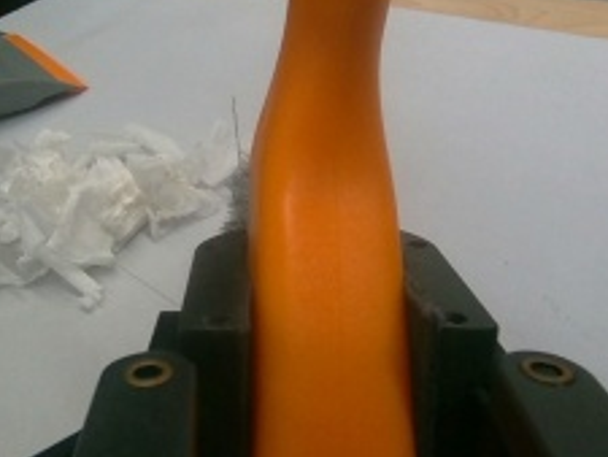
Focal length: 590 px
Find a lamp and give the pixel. I can't answer that: there isn't a lamp in the photo.
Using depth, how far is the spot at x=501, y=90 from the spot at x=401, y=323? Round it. 31 centimeters.
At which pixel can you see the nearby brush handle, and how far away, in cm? x=331, y=258, 8 centimeters
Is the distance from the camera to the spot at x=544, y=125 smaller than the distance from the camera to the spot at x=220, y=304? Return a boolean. False
